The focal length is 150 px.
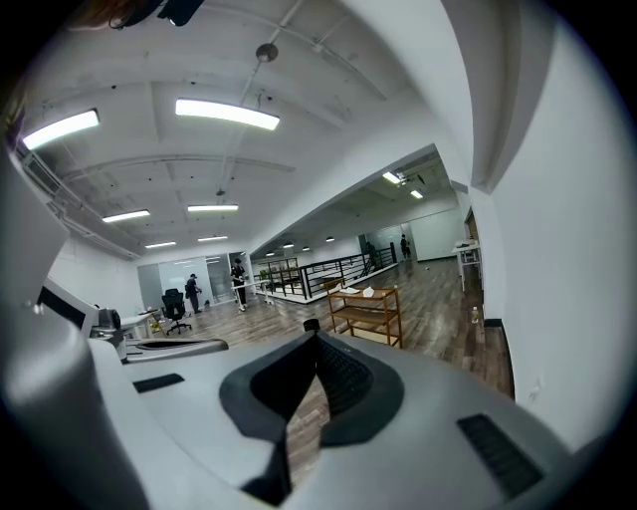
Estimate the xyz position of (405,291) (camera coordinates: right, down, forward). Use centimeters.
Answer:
(199.4, 72.6, 307.4)

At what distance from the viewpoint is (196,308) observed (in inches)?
189.76

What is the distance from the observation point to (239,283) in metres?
4.524

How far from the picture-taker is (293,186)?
3538 millimetres

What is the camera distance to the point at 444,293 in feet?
7.470

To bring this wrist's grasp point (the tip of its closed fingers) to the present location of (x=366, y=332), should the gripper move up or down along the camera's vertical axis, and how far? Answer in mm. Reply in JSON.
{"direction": "down", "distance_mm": 804}

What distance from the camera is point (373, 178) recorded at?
82.62 inches

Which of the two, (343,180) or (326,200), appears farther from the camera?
(326,200)

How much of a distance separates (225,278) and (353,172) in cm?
611.3

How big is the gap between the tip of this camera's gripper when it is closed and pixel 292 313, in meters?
3.518

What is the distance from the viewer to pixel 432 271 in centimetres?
411.8

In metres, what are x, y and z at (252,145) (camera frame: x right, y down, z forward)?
(-1.226, -2.147, 2.332)

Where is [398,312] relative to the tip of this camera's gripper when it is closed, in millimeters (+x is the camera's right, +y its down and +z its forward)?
(753, 433, 1132)

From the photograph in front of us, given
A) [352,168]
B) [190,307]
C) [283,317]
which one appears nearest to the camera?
[352,168]

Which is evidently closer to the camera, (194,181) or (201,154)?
(201,154)

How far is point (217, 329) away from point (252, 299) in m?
3.278

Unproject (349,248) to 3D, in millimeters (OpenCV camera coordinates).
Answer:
(1283, -413, 5796)

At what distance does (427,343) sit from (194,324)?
5179mm

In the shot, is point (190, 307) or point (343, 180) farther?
point (190, 307)

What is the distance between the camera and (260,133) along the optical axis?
2107 millimetres

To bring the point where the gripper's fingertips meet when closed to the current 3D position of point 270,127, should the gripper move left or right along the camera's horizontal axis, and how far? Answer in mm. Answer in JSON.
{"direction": "left", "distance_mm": 586}

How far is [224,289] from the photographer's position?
5683 millimetres

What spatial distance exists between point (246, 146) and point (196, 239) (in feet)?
16.659

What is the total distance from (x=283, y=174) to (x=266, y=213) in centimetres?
176.2

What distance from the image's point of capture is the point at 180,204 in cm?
362.2

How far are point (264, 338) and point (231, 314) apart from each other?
8.381 ft

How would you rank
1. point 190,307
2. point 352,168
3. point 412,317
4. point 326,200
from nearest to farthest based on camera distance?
point 412,317
point 352,168
point 326,200
point 190,307
